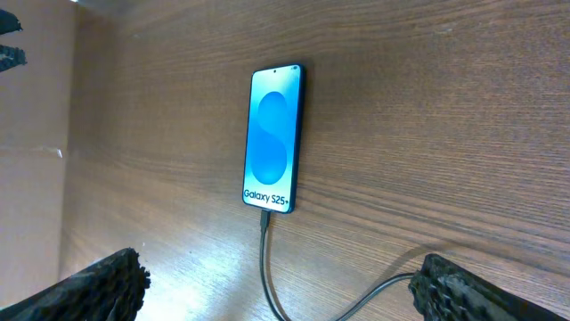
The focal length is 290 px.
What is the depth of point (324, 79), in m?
0.29
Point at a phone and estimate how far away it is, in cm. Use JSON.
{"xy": [278, 83], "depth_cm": 31.6}
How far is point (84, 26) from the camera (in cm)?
75.3
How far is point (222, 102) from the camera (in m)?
0.39
